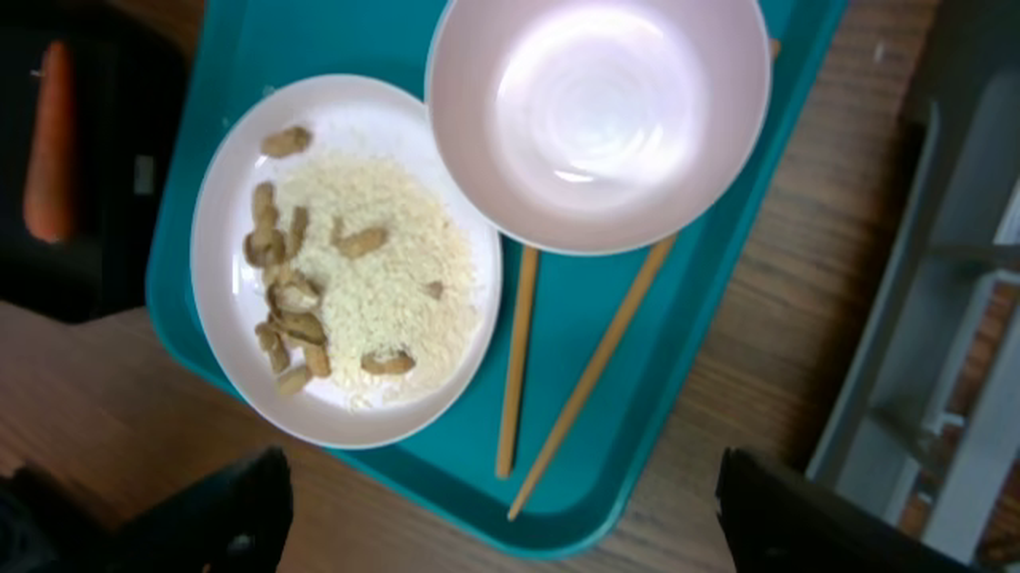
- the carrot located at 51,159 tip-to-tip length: 12.7 cm.
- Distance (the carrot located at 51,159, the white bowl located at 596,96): 34.1 cm.
